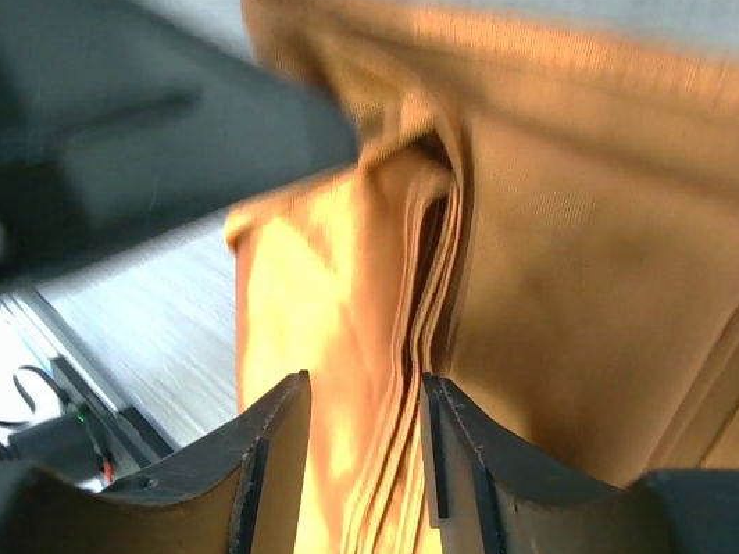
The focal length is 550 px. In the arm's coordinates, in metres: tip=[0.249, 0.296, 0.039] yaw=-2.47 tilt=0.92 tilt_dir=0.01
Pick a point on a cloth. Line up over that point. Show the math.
Cloth: pixel (570, 228)
Spot straight below the gripper: (389, 379)
Error right in the image ≈ 0.044 m
Error up in the image ≈ 0.048 m
Image right, in the arm's axes = (cos(yaw), sin(yaw)) = (cos(-2.47), sin(-2.47)) = (-0.783, -0.622)
Image up, in the arm's axes = (-sin(yaw), cos(yaw)) = (0.622, -0.783)
Move = error right · image right + error up · image up = 0.044 · (-0.783, -0.622) + 0.048 · (0.622, -0.783) = (-0.005, -0.065) m
Target = tip + move = (0.249, 0.296) + (-0.005, -0.065) = (0.244, 0.231) m
Distance to move = √((-0.005)² + (-0.065)²) = 0.065 m
Lined up before the move (within 0.02 m)? 0.065 ≥ 0.02, so no
